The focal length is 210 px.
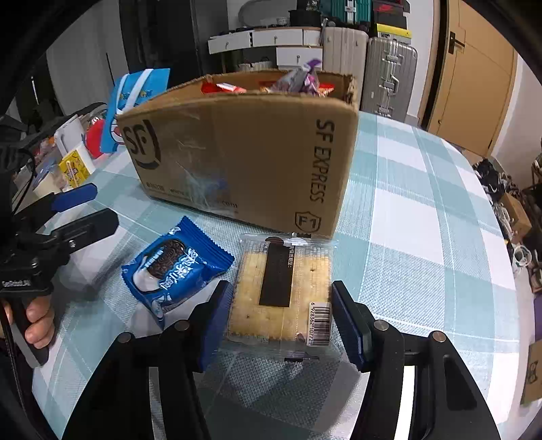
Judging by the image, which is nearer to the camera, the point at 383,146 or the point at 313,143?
the point at 313,143

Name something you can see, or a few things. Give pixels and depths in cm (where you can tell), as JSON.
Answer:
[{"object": "blue cookie packet", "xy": [176, 267], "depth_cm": 13.5}, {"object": "brown SF cardboard box", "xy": [244, 152], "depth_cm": 12.1}, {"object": "clear cracker packet", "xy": [281, 294]}]

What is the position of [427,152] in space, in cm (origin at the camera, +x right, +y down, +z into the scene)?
(26.9, -15.0, 28.9)

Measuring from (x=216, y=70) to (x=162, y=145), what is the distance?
2.234 metres

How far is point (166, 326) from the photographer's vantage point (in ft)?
0.433

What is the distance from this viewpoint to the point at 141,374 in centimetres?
5.0

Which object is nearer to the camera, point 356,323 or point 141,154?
point 356,323

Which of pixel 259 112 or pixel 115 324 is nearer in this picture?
pixel 259 112

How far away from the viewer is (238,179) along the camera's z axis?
0.468 ft

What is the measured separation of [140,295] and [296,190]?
0.446 ft

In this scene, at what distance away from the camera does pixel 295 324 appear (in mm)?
100

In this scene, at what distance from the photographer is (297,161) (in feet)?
0.373

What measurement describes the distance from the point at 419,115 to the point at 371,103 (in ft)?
2.577

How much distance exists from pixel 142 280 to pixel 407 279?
209 mm

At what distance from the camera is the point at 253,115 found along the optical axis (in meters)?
0.099

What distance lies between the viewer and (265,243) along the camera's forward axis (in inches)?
5.57

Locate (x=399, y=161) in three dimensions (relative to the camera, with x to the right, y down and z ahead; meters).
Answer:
(0.179, -0.109, 0.262)

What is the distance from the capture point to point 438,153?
29.2 cm
